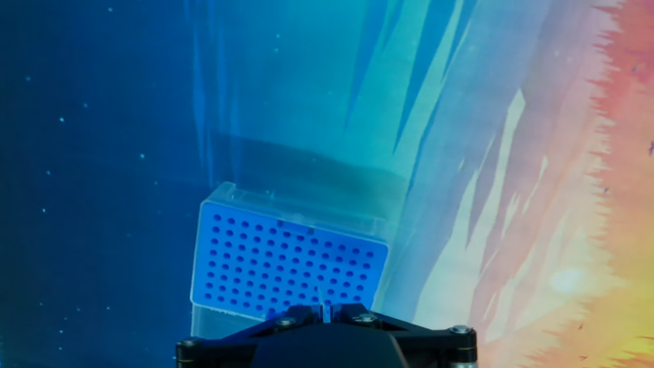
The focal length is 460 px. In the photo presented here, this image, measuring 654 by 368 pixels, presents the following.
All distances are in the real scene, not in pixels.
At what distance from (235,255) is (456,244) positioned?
0.15 m

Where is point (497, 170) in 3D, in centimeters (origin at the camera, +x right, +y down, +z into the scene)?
(10.6, -1.3, 29.5)

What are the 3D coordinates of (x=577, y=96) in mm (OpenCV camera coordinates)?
(145, -55, 272)

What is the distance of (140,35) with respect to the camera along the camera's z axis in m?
0.29

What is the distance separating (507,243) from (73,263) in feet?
1.07

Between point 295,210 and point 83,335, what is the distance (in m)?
0.23

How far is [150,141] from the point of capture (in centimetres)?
31.4

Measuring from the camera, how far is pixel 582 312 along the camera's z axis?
329 mm

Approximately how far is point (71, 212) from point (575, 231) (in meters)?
0.36

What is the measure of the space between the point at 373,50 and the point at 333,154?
0.07 metres

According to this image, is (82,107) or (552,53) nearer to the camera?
(552,53)

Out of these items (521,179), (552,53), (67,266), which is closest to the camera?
(552,53)

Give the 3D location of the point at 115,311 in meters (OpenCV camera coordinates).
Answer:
(-0.175, 0.098, 0.378)

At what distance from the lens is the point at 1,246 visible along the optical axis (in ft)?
1.20

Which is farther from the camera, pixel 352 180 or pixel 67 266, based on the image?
pixel 67 266

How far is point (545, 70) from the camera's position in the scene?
268mm

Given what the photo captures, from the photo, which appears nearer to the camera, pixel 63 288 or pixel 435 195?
pixel 435 195

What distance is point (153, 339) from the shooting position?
38.5cm

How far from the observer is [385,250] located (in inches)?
11.42

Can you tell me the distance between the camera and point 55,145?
0.32 meters

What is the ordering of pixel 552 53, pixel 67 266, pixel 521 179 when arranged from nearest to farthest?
pixel 552 53
pixel 521 179
pixel 67 266

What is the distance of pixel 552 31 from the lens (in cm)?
25.9

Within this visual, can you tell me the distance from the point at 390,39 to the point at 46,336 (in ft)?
1.23
